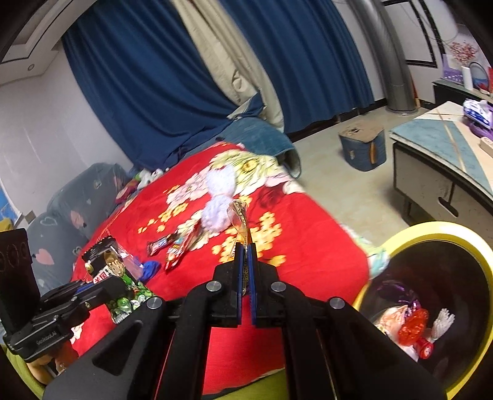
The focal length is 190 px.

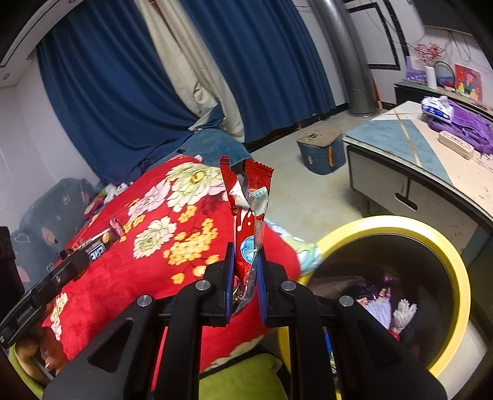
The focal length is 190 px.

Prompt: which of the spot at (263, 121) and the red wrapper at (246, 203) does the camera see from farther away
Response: The spot at (263, 121) is further.

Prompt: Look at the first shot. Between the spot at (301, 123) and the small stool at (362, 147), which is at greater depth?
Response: The spot at (301, 123) is further away.

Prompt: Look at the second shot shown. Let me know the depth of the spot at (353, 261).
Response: I'd say 0.27 meters.

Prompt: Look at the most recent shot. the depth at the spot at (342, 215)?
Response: 0.90 meters or so.

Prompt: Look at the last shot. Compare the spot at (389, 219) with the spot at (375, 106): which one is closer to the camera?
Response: The spot at (389, 219).

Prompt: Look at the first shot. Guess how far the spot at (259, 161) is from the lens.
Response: 0.38 meters, roughly.

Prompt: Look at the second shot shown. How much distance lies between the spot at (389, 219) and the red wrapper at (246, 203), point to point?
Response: Around 0.25 meters.

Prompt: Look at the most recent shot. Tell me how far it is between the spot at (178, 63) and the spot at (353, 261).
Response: Around 1.78 meters.

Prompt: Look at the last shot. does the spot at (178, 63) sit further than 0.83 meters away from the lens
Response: yes

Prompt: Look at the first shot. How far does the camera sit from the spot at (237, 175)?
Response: 0.39 meters or so.

